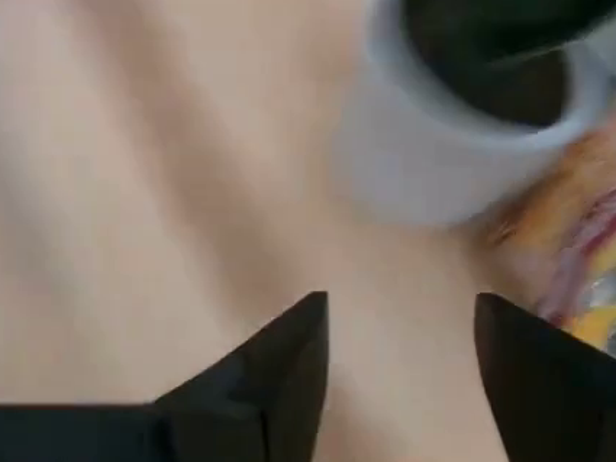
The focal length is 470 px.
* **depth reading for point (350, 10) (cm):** 23.8
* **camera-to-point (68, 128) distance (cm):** 19.4
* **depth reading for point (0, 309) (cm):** 16.8
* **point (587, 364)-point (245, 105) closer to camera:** point (587, 364)
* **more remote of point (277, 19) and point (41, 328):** point (277, 19)
